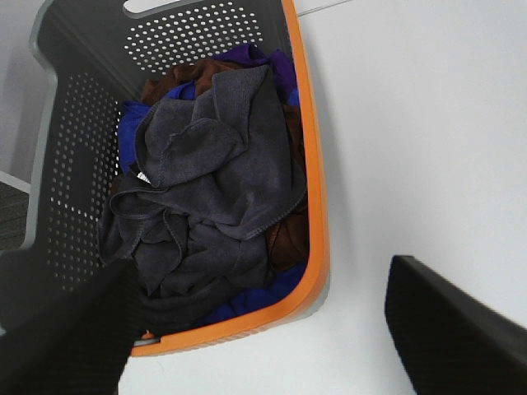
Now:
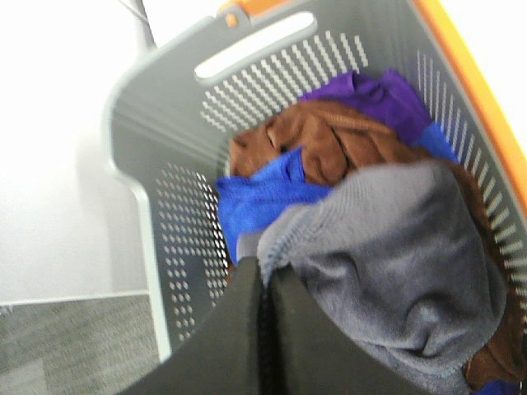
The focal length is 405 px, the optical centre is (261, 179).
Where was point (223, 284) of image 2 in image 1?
[108, 184]
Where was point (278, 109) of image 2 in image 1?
[190, 62]
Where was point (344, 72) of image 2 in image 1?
[245, 44]
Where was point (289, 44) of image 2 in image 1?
[201, 4]
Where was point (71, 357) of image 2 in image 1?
out of view
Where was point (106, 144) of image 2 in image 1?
[36, 27]
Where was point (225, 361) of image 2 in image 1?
on the gripper
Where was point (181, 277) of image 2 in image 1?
[69, 153]
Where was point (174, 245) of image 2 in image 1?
[71, 128]
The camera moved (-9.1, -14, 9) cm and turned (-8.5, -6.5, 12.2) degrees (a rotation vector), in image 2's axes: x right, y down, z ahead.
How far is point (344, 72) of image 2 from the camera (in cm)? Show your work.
In image 1: (245, 44)
Lens distortion: small
With the camera's turn undone = (245, 44) rotated by (8.5, 6.5, -12.2) degrees = (255, -24)
Shift in y = -24 - 72 = -96 px
Pixels from centre = -24 - 179 = -203 px
Depth = (focal length · move down - pixels from centre · move ahead) / shift = (405 · (-14) - (-203) · 9) / (-96) = (-5670 - (-1827)) / (-96) = -3843 / (-96) = 40.0 cm
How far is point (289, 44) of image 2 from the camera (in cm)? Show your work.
In image 1: (201, 4)
Lens distortion: small
With the camera's turn undone = (201, 4) rotated by (8.5, 6.5, -12.2) degrees = (200, -55)
Shift in y = -55 - 44 = -99 px
Pixels from centre = -55 - 179 = -234 px
Depth = (focal length · move down - pixels from centre · move ahead) / shift = (405 · (-14) - (-234) · 9) / (-99) = (-5670 - (-2106)) / (-99) = -3564 / (-99) = 36.0 cm
